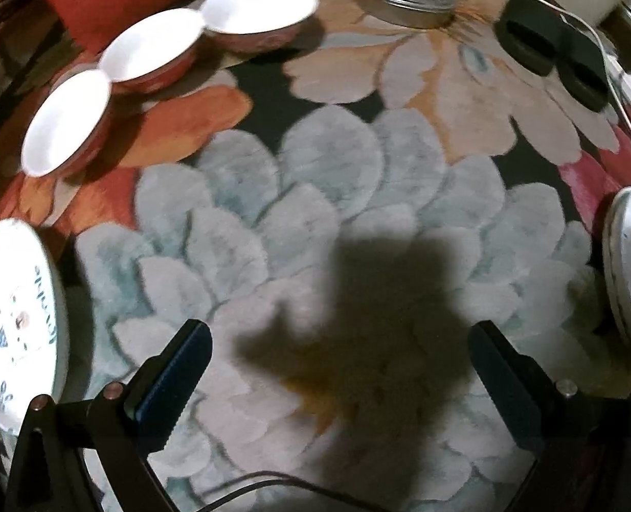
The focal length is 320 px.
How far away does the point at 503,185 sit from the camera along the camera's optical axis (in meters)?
0.235

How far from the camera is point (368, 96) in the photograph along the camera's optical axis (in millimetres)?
253

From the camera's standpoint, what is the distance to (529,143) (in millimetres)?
249

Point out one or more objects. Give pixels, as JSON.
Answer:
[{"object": "thin black cable", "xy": [327, 492]}]

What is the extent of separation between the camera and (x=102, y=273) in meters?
0.208

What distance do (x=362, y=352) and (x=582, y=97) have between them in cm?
42.5

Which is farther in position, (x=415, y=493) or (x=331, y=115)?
(x=331, y=115)

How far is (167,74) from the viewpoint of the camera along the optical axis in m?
0.219

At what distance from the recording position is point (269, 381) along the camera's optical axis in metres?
0.195

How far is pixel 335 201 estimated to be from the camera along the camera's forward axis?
8.94 inches

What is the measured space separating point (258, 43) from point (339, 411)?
300 millimetres

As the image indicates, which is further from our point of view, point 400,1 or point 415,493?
point 400,1

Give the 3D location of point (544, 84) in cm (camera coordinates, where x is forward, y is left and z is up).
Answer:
(27.6, -28.8, 21.5)

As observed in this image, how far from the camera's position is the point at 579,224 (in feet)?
0.749

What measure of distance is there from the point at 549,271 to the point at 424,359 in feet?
0.455

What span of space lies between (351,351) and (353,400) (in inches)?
1.35

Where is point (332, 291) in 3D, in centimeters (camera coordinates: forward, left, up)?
(21.1, -1.1, -2.4)
